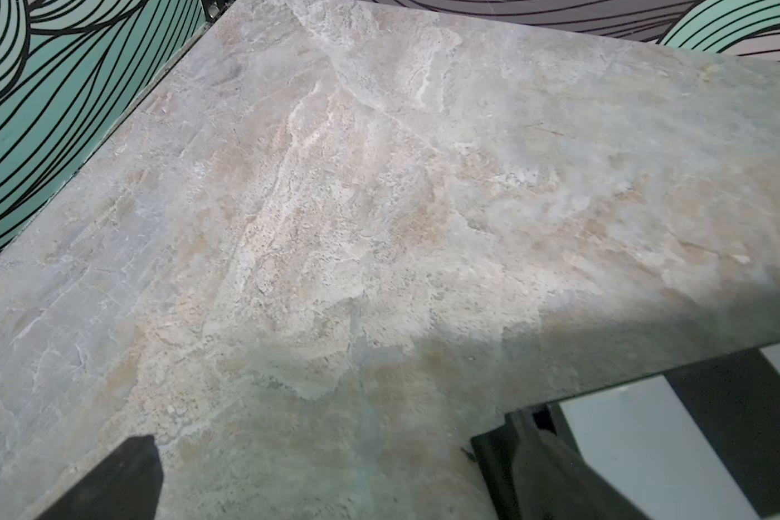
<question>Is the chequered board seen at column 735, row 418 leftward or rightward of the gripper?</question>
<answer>right</answer>
